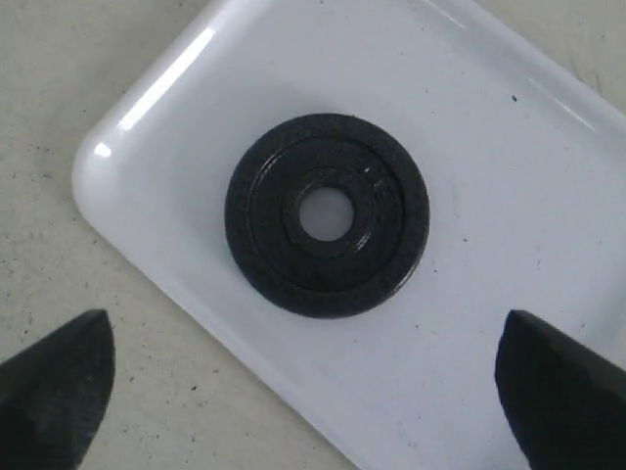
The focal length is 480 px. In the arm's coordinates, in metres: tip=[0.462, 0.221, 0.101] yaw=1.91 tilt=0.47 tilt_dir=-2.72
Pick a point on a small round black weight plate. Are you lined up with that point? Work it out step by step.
Small round black weight plate: pixel (316, 278)
Spot straight below the gripper: (314, 311)
Gap right in the image ≈ 0.001 m
Gap up in the image ≈ 0.015 m
Image right, in the arm's axes = (cos(yaw), sin(yaw)) = (cos(1.91), sin(1.91)) = (-0.333, 0.943)
Image up, in the arm's axes = (-sin(yaw), cos(yaw)) = (-0.943, -0.333)
Move = gap right × image right + gap up × image up = 0.001 × (-0.333, 0.943) + 0.015 × (-0.943, -0.333) = (-0.014, -0.004) m
Goal = tip + move = (0.462, 0.221) + (-0.014, -0.004) = (0.448, 0.217) m
Length of the move = √((-0.014)² + (-0.004)²) = 0.015 m
Lined up (within 0.02 m)? 0.015 < 0.02, so yes
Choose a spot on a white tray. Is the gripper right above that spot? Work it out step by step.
White tray: pixel (515, 147)
Spot straight below the gripper: (314, 311)
Gap right in the image ≈ 0.097 m
Gap up in the image ≈ 0.079 m
Image right, in the arm's axes = (cos(yaw), sin(yaw)) = (cos(1.91), sin(1.91)) = (-0.333, 0.943)
Image up, in the arm's axes = (-sin(yaw), cos(yaw)) = (-0.943, -0.333)
Move = gap right × image right + gap up × image up = 0.097 × (-0.333, 0.943) + 0.079 × (-0.943, -0.333) = (-0.107, 0.065) m
Goal = tip + move = (0.462, 0.221) + (-0.107, 0.065) = (0.355, 0.286) m
Length of the move = √((-0.107)² + 0.065²) = 0.125 m
Lined up (within 0.02 m)? 0.125 ≥ 0.02, so no
